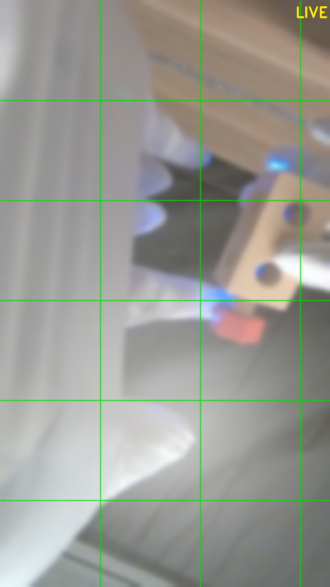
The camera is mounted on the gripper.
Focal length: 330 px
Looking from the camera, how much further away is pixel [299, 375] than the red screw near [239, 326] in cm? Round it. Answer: Approximately 52 cm.
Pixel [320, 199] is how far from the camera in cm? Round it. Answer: 15 cm, roughly.
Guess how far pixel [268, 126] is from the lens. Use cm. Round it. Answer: It's 39 cm away.
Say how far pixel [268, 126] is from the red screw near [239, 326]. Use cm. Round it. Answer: Roughly 33 cm in a straight line.
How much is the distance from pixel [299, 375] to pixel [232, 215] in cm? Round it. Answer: My estimate is 35 cm.
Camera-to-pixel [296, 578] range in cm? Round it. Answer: Estimated at 76 cm.
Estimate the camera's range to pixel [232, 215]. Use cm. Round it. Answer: The depth is 63 cm.
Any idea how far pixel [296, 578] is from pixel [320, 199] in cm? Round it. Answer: I'd say 90 cm.
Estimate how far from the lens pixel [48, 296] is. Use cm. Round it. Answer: About 6 cm.
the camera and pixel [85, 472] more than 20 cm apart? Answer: no
